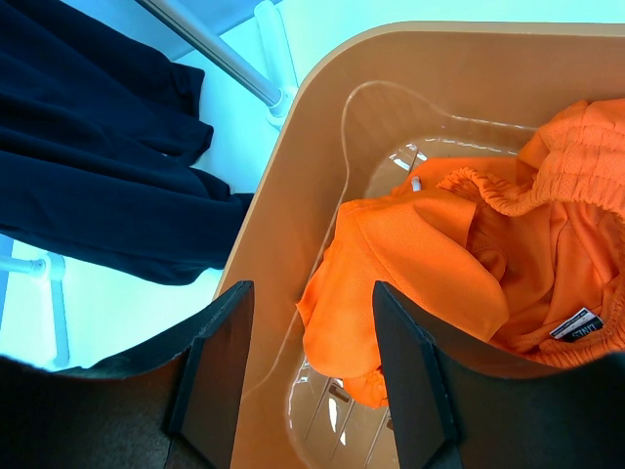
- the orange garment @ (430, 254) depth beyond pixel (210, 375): 17.3 cm
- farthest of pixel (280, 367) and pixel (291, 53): pixel (291, 53)
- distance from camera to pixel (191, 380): 7.7 cm
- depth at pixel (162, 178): 37.7 cm
